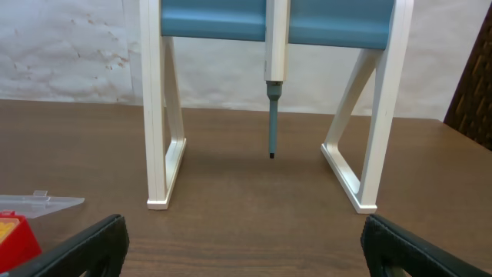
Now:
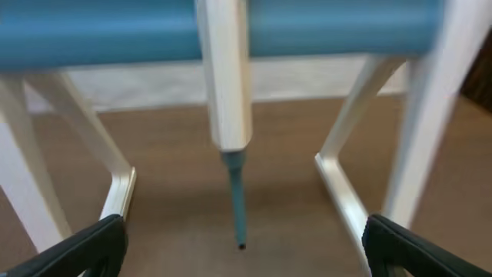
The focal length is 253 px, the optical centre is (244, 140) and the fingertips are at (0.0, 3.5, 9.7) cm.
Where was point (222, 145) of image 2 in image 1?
[271, 78]
